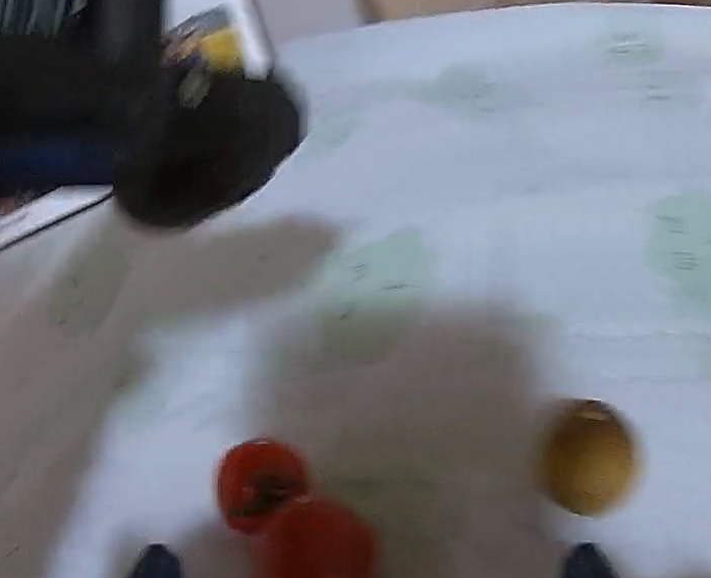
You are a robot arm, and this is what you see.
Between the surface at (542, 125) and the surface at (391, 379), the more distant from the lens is the surface at (542, 125).
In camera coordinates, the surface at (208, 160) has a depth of 12.7 centimetres.
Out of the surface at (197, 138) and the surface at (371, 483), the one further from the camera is the surface at (371, 483).
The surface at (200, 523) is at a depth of 16.8 centimetres.
